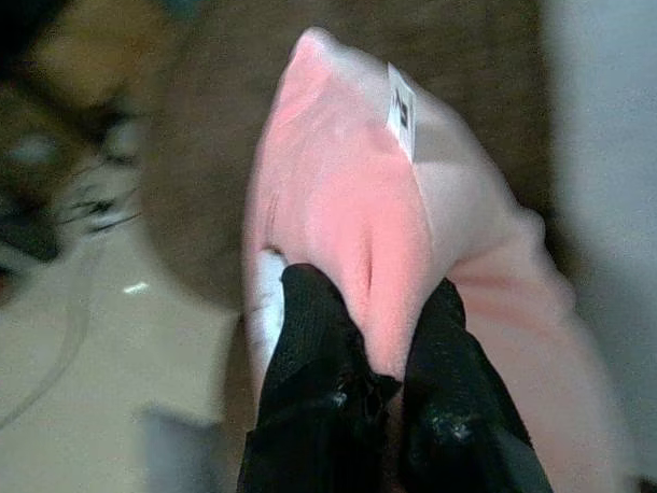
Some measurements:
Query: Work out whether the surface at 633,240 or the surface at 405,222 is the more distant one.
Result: the surface at 633,240
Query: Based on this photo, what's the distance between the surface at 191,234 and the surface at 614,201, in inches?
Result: 15.4 in
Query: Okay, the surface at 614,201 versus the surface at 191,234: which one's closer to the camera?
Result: the surface at 614,201
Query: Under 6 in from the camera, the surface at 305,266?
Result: yes
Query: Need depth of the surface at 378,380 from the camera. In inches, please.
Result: 2.4 in
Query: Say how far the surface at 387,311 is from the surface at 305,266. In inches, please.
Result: 0.9 in
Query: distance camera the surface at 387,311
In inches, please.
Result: 2.6 in
